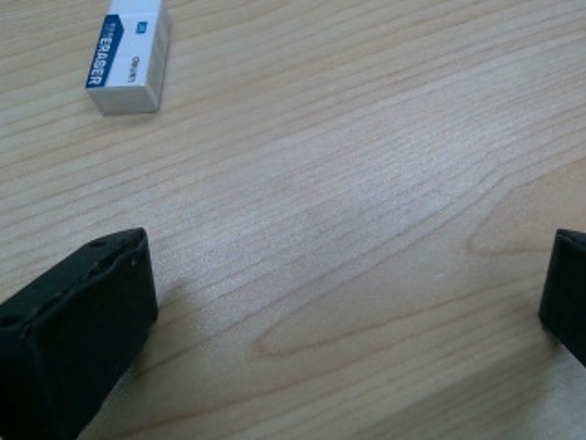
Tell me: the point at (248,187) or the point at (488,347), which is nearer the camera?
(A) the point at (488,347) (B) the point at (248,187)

(A) the point at (488,347)

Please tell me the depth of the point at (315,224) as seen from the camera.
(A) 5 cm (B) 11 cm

(B) 11 cm

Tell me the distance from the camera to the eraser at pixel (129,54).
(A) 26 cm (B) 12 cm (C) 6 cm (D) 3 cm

(B) 12 cm

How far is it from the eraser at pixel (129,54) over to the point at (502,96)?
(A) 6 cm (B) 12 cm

(B) 12 cm

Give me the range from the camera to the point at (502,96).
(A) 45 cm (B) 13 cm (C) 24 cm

(B) 13 cm

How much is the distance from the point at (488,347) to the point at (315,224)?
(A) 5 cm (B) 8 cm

(A) 5 cm

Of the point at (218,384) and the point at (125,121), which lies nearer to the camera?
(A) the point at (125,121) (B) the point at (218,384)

(B) the point at (218,384)

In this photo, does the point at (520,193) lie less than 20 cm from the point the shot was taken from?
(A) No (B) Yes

(B) Yes

